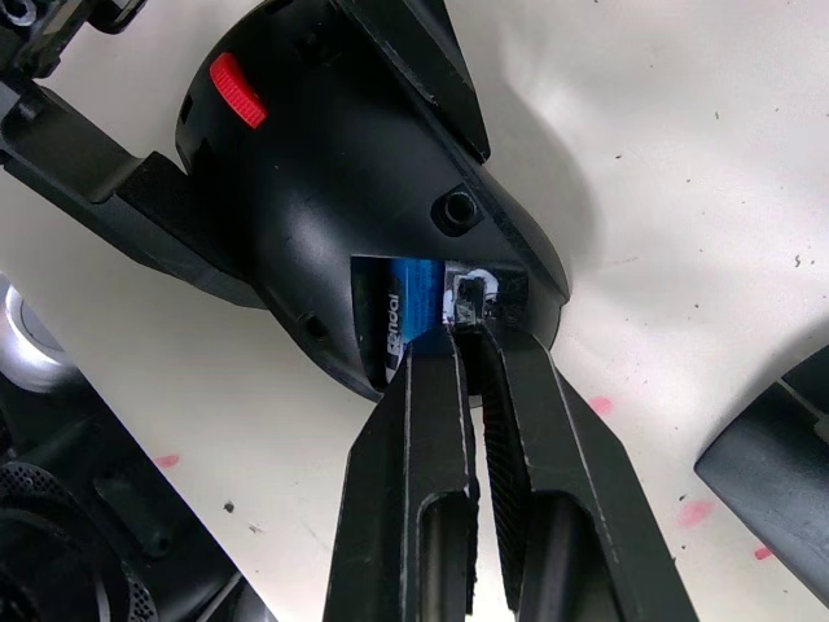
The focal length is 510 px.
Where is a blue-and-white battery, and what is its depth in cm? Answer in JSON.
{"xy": [416, 279], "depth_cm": 10.9}
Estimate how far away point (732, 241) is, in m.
0.112
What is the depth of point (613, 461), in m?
0.064
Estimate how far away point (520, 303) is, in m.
0.110
